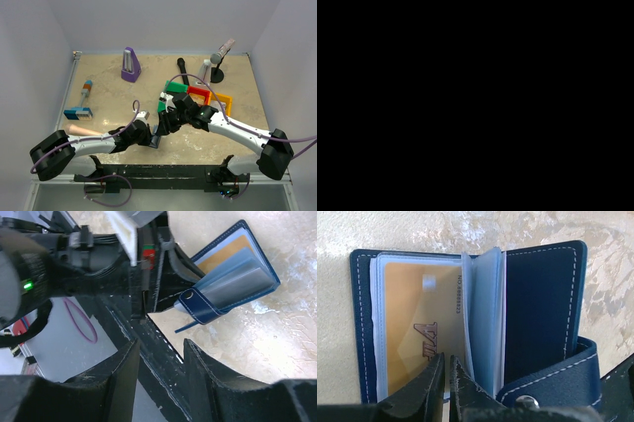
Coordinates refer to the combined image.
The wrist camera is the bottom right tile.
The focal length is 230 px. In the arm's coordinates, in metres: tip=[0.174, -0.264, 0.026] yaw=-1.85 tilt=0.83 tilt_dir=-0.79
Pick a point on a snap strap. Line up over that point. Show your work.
Snap strap: pixel (552, 376)
Going straight down, the gripper lands at: (444, 358)
Error right in the image ~ 0.015 m
Error up in the image ~ 0.009 m, ignoring height (the point only appears below the landing spot because of the viewpoint)
Image right, in the arm's axes = (cos(yaw), sin(yaw)) = (cos(-1.85), sin(-1.85)) = (-0.276, -0.961)
Image up, in the arm's axes = (-sin(yaw), cos(yaw)) = (0.961, -0.276)
Move = error right * image right + error up * image up = 0.015 * (-0.276, -0.961) + 0.009 * (0.961, -0.276) = (0.005, -0.017) m
Target = tip + move = (0.174, -0.264) + (0.005, -0.017) = (0.179, -0.281) m
Length of the move = sqrt(0.005**2 + (-0.017)**2) = 0.018 m
Lined up before the move (within 0.02 m)? 0.018 < 0.02, so yes
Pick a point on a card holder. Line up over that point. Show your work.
Card holder: pixel (542, 314)
Going straight down, the gripper lands at: (444, 358)
Error right in the image ~ 0.030 m
Error up in the image ~ 0.033 m
Image right, in the arm's axes = (cos(yaw), sin(yaw)) = (cos(-1.85), sin(-1.85)) = (-0.276, -0.961)
Image up, in the arm's axes = (-sin(yaw), cos(yaw)) = (0.961, -0.276)
Move = error right * image right + error up * image up = 0.030 * (-0.276, -0.961) + 0.033 * (0.961, -0.276) = (0.023, -0.038) m
Target = tip + move = (0.174, -0.264) + (0.023, -0.038) = (0.197, -0.302) m
Length of the move = sqrt(0.023**2 + (-0.038)**2) = 0.044 m
Lined up before the move (within 0.02 m)? 0.044 >= 0.02, so no
